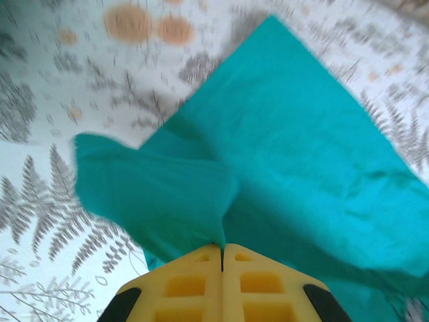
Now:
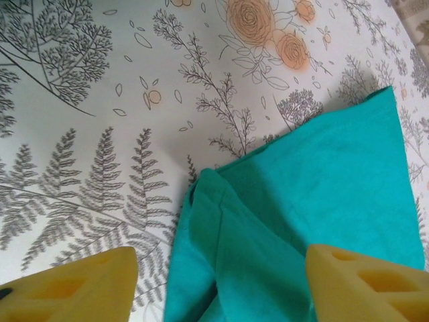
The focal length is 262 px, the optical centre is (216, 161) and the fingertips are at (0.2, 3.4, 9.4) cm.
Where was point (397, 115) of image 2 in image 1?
[290, 32]
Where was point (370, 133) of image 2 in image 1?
[274, 58]
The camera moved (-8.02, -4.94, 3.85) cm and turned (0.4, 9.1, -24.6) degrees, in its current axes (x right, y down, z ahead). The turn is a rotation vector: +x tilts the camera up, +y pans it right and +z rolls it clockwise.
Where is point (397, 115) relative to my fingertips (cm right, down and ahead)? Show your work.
Match in image 1: (290, 32)
Lens distortion: small
Corrected for the turn = (290, 32) rotated by (-0.4, -9.1, 24.6) degrees = (291, 72)
Shift in x = 291 − 397 = -106 px
Pixels from centre = 291 − 216 = 75 px
Depth = (focal length × move right − pixels from centre × move ahead) ÷ shift = (262 × (-8.02) − 75 × 3.85) ÷ (-106) = (-2101.24 − 288.75) ÷ (-106) = -2389.99 ÷ (-106) = 22.5 cm
Right of the camera ≈ 15.7 cm
Down from the camera ≈ -4.0 cm
From the fingertips = (right, down, depth) − fingertips = (15.7, -4.0, 22.5) − (0.2, 3.4, 9.4) = (15.5, -7.4, 13.1) cm
Between the fingers? no
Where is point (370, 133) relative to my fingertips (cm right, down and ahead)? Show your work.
Match in image 1: (274, 58)
Lens distortion: small
Corrected for the turn = (274, 58) rotated by (-0.4, -9.1, 24.6) degrees = (268, 87)
Shift in x = 268 − 370 = -102 px
Pixels from centre = 268 − 216 = 52 px
Depth = (focal length × move right − pixels from centre × move ahead) ÷ shift = (262 × (-8.02) − 52 × 3.85) ÷ (-102) = (-2101.24 − 200.2) ÷ (-102) = -2301.44 ÷ (-102) = 22.6 cm
Right of the camera = (x − centre x) × depth ÷ focal length = (370 − 216) × 22.6 ÷ 262 = 13.3 cm
Down from the camera = (y − centre y) × depth ÷ focal length = (133 − 161) × 22.6 ÷ 262 = -2.4 cm
From the fingertips = (right, down, depth) − fingertips = (13.3, -2.4, 22.6) − (0.2, 3.4, 9.4) = (13.1, -5.8, 13.2) cm
Between the fingers? no
